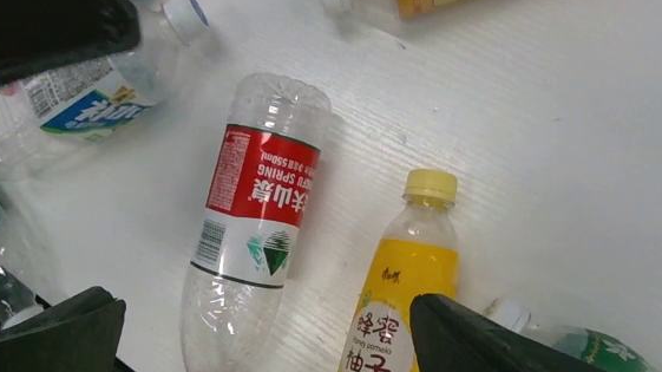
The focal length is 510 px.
If the bottle @ [281, 109] were knocked directly away from the yellow cap @ [431, 183], would it slide toward the left or right edge of the picture?
A: right
B: left
Answer:
B
Which direction would be a mistaken instruction for sliding from the bottle @ [281, 109] over to the yellow cap @ [431, 183] in this image, right or left?
A: left
B: right
Answer:
A
